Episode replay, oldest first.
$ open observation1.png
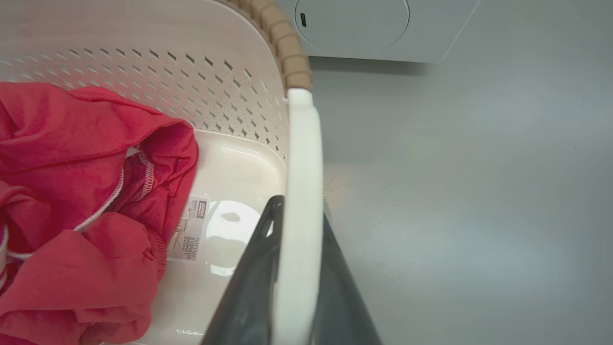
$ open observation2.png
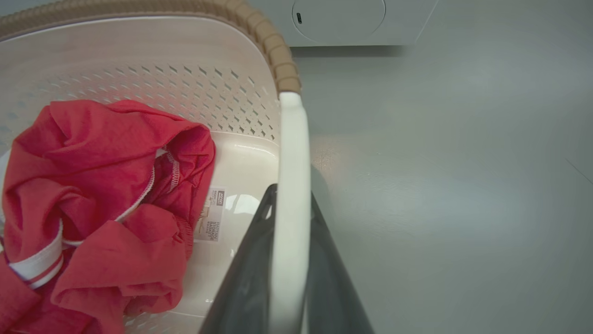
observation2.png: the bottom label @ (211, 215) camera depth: 22.4 cm
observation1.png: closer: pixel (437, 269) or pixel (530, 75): pixel (437, 269)
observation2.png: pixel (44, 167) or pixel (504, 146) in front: pixel (44, 167)
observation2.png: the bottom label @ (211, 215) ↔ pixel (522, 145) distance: 31.1 cm
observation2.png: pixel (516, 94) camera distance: 22.3 cm
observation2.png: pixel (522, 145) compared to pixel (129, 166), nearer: pixel (129, 166)
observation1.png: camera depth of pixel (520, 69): 24.5 cm
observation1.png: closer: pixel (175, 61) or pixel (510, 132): pixel (175, 61)
